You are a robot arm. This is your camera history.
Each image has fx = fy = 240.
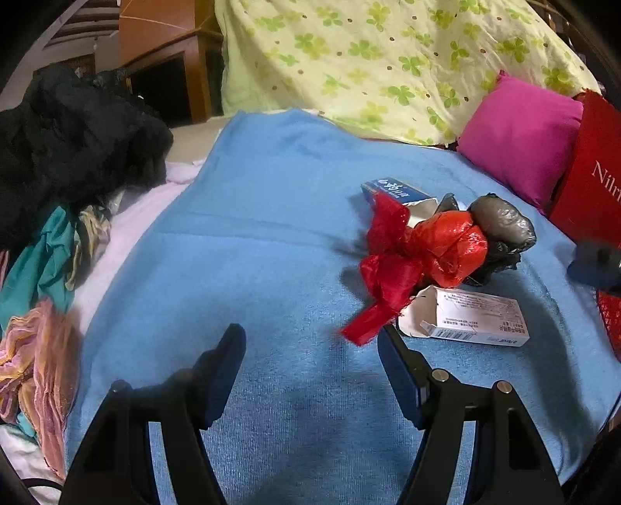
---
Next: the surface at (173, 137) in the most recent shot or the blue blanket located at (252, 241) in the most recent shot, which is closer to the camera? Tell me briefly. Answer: It's the blue blanket located at (252, 241) in the most recent shot.
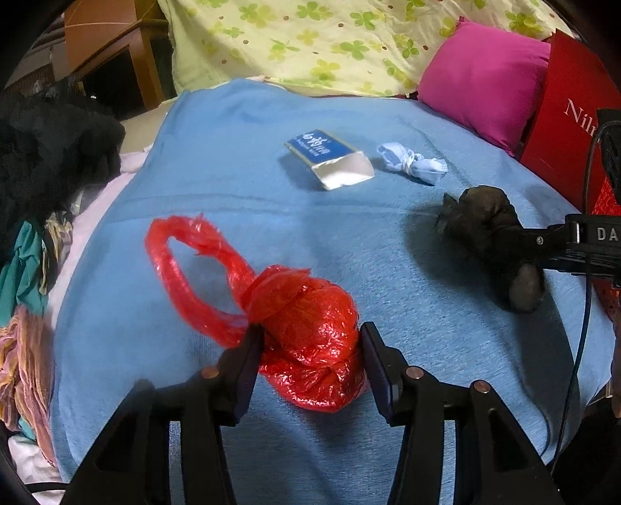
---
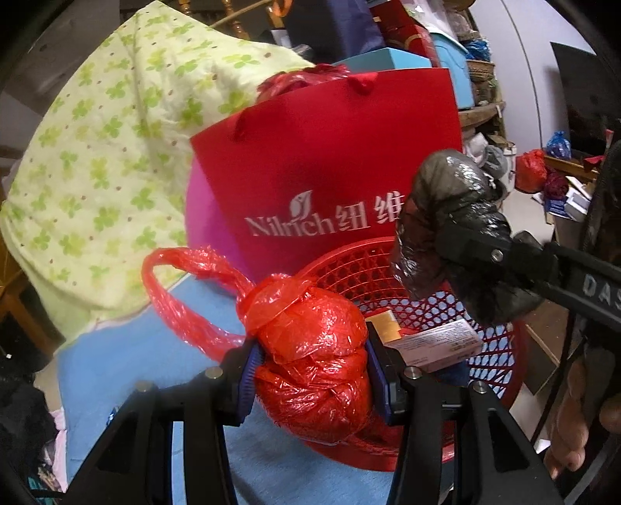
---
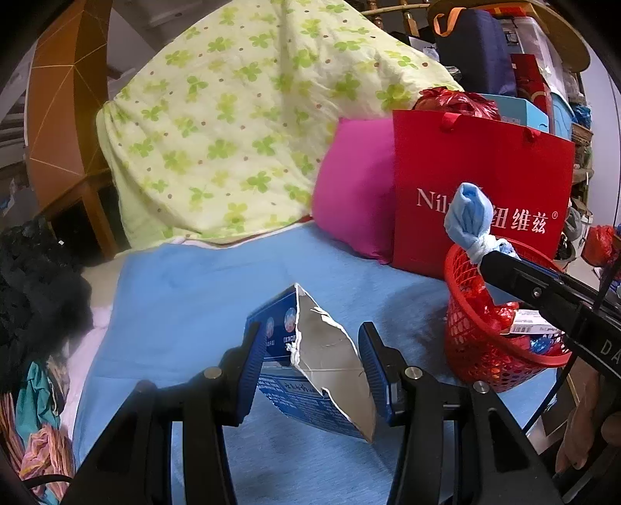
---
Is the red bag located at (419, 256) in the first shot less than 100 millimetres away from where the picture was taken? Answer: no
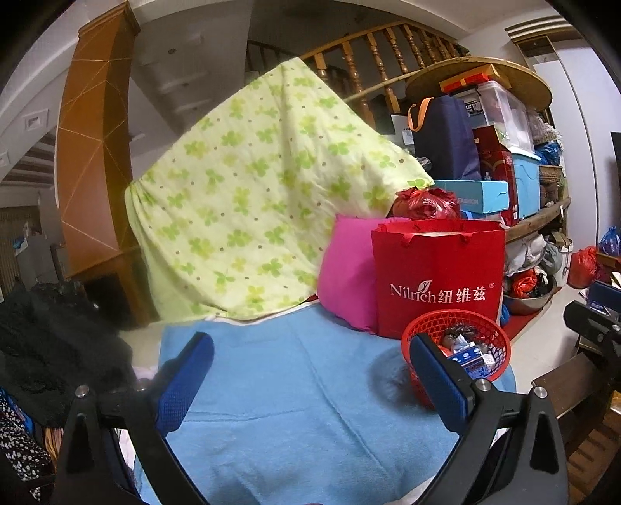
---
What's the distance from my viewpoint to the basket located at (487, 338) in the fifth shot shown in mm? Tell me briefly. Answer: Around 413 millimetres.
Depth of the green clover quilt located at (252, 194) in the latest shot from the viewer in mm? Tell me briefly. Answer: Roughly 1168 millimetres.
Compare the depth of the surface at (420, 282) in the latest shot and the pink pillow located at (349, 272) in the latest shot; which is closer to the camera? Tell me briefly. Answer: Closer: the surface at (420, 282) in the latest shot
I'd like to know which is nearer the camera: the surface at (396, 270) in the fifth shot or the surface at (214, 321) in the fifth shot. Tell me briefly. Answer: The surface at (396, 270) in the fifth shot is closer.
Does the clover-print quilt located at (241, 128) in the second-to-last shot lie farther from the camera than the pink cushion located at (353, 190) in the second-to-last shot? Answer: yes
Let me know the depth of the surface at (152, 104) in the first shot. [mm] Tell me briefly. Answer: Estimated at 597 millimetres.
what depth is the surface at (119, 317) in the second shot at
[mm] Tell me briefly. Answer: That's 168 millimetres.
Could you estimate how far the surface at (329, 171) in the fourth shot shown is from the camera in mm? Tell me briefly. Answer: I'd estimate 633 millimetres.
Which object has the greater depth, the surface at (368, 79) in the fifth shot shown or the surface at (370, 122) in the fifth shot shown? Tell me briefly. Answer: The farther one is the surface at (368, 79) in the fifth shot shown.
